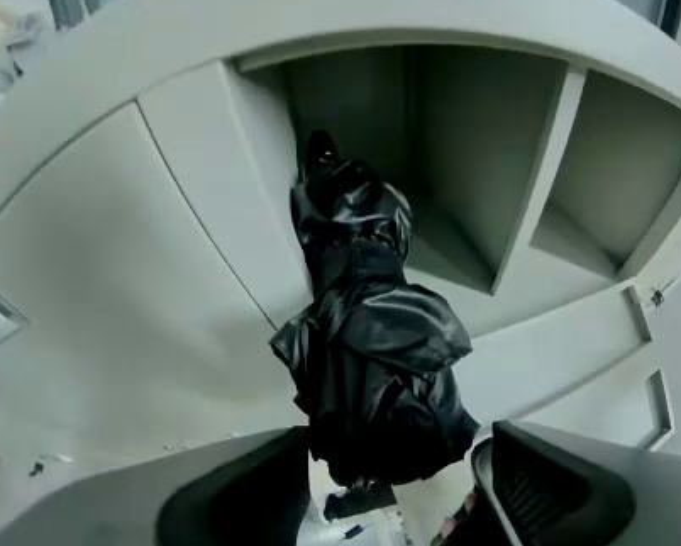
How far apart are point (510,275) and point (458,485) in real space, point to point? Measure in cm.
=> About 23.5 centimetres.
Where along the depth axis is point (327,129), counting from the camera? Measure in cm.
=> I'd say 43.1 centimetres.
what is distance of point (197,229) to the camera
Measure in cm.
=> It's about 10.1 centimetres away.
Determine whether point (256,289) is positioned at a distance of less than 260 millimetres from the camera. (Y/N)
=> Y.
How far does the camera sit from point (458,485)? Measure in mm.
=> About 180 millimetres.
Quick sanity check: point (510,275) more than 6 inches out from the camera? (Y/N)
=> Y.
